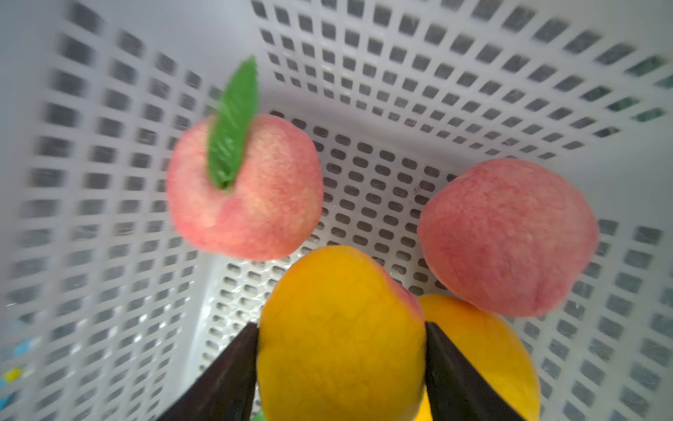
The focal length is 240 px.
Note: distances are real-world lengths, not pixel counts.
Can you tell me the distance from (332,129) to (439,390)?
13.8 cm

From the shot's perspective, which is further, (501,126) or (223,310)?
(223,310)

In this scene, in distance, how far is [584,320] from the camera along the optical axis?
11.4 cm

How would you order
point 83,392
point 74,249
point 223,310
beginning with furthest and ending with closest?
point 223,310
point 83,392
point 74,249

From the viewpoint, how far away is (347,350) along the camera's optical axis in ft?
0.24

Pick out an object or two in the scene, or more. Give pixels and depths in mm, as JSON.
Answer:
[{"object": "yellow peach", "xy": [340, 346], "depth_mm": 74}, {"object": "white basket", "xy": [473, 73], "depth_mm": 96}, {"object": "leaf", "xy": [233, 126], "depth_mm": 93}]

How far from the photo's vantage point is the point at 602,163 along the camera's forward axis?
109 millimetres

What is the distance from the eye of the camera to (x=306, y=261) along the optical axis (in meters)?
0.09

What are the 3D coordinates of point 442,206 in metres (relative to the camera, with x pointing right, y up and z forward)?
(0.051, -0.001, 0.115)

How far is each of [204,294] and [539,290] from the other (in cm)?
19.5

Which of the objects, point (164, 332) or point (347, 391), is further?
point (164, 332)

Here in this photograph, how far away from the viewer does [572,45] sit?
0.07 metres

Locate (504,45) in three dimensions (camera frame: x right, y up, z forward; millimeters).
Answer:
(58, 52, 82)

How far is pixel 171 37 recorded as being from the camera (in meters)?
0.10

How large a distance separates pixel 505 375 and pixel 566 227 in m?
0.07

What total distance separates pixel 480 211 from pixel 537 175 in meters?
0.03

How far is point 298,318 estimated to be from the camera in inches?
3.13

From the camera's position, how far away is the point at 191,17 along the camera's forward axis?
101mm
